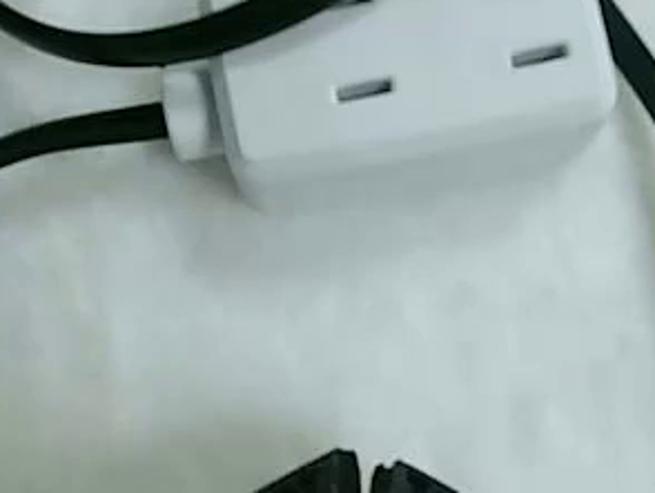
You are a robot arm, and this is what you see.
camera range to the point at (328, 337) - 0.172 m
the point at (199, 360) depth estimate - 0.174 m
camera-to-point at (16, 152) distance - 0.176 m
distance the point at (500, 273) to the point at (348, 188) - 0.030 m
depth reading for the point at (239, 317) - 0.174 m
